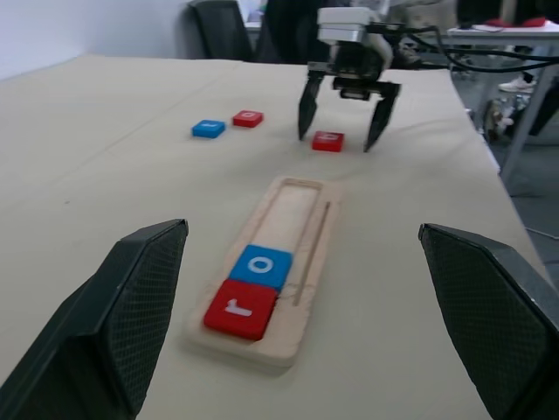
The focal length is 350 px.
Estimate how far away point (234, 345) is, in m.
0.159
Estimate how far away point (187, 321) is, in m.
0.171
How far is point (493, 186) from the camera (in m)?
0.295
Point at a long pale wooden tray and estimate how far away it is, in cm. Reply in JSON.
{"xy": [293, 218], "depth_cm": 24.5}
